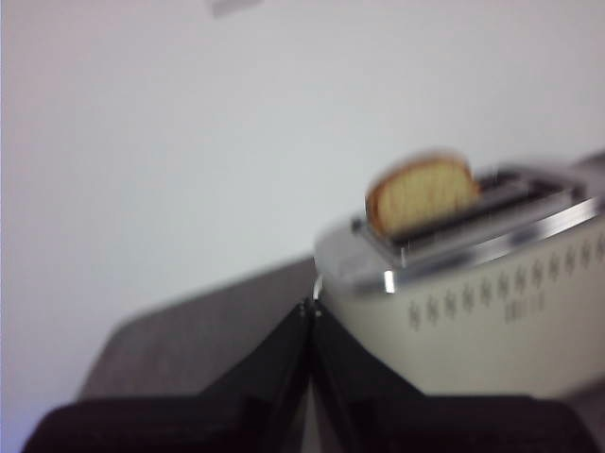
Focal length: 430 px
What's the distance to the spot at (397, 51) from the camera position, in centimeters? A rough figure will do. Just the number.
74
Between the spot at (461, 199) and the spot at (380, 62), which is at greater depth?
spot at (380, 62)
For the log: distance between the spot at (114, 258) and the spot at (174, 334), in centimeters? A rough figure will do. Just the number.
19
Along the viewing direction, how far away is the spot at (114, 258), in centimeters? A rough figure will do. Just the number.
79
